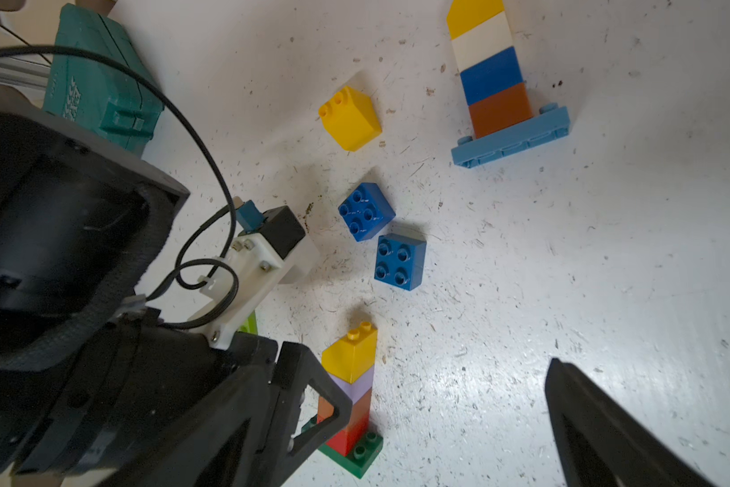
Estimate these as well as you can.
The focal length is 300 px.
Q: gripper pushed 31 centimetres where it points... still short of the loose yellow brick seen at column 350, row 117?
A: No.
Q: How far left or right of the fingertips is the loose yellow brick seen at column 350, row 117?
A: 3.9 centimetres to the left.
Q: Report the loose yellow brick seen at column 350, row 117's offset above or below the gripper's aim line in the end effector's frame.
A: 4.8 centimetres up.
